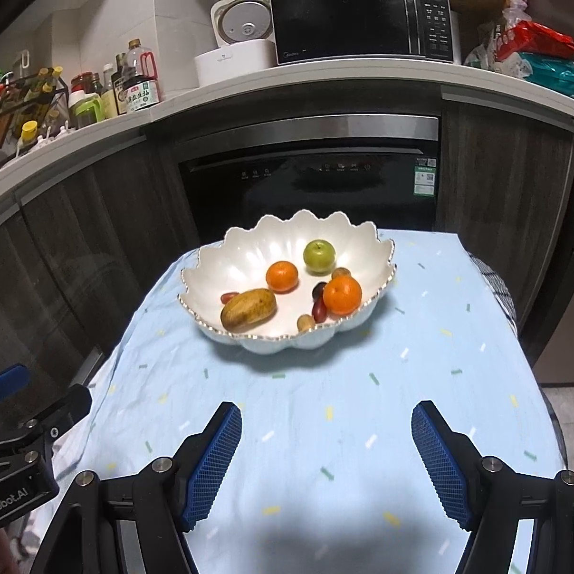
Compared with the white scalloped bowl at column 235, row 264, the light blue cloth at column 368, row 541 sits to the right in the photo.
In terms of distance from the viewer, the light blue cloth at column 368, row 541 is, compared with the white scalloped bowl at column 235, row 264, closer.
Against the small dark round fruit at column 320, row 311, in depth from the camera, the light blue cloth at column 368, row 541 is closer.
